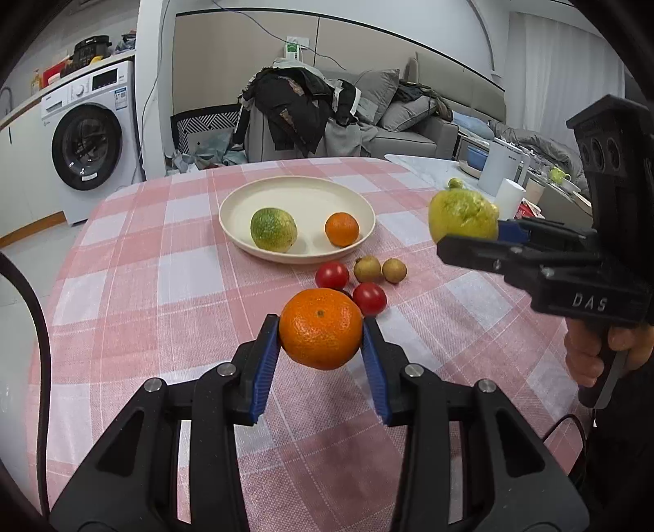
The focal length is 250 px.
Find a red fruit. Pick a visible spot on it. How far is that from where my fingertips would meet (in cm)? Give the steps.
Where the fingertips would meet: at (319, 322), depth ≈ 13.1 cm
Red fruit: at (368, 296), depth ≈ 21.0 cm
Ahead = object depth - fingertip depth = 21.0 - 13.1 = 7.9 cm
Right of the fingertips ≈ 4.2 cm
Down from the fingertips ≈ -0.1 cm
Total distance = √(ahead² + right² + down²) = √(7.9² + 4.2² + (-0.1)²) = 8.9 cm
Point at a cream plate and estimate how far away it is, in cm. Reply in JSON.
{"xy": [310, 200], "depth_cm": 36.5}
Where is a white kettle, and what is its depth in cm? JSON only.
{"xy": [505, 156], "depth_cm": 68.4}
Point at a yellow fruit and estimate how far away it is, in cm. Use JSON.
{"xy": [475, 213], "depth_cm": 12.2}
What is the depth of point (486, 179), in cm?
78.9
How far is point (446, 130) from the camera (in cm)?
138.9
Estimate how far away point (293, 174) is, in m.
0.452
